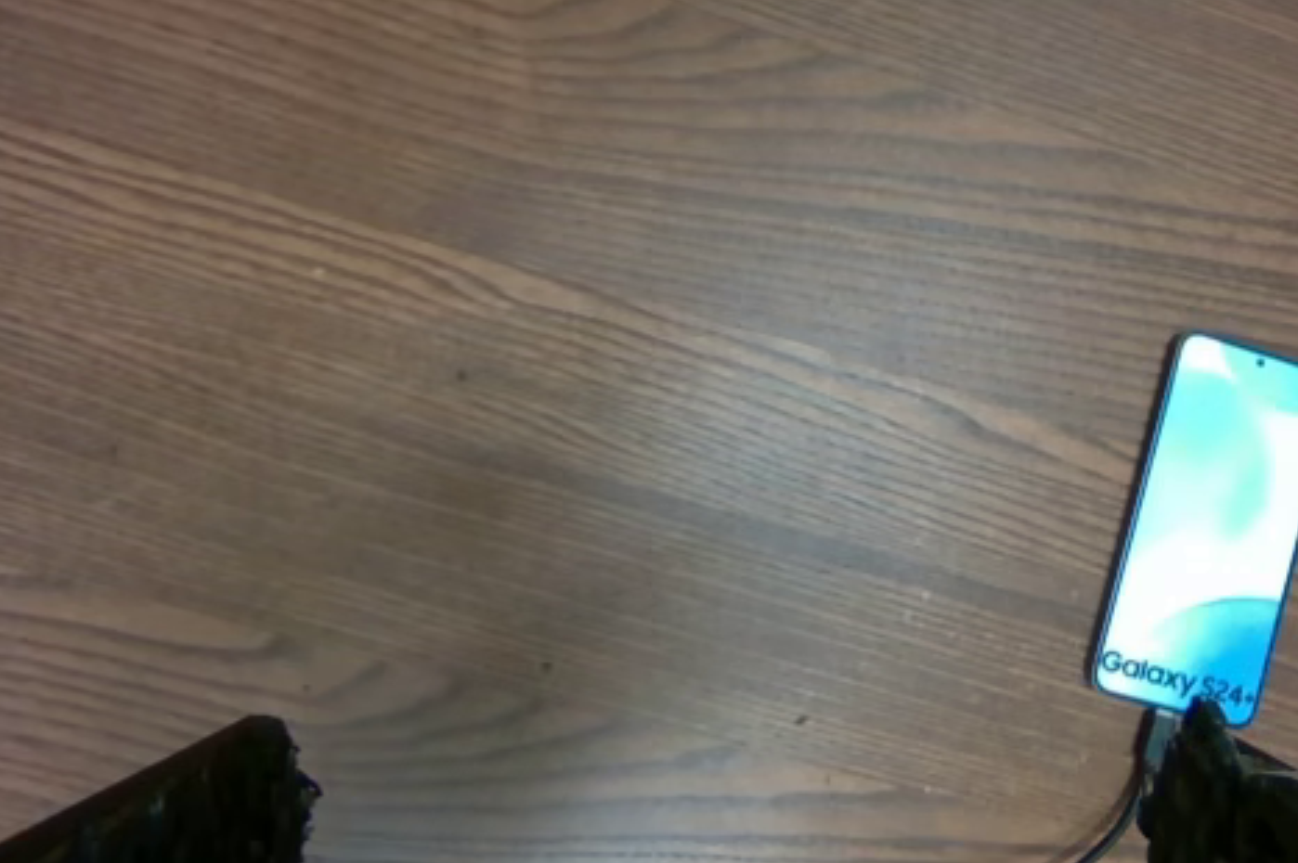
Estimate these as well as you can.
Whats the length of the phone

15.6 cm

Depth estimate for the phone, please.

38.2 cm

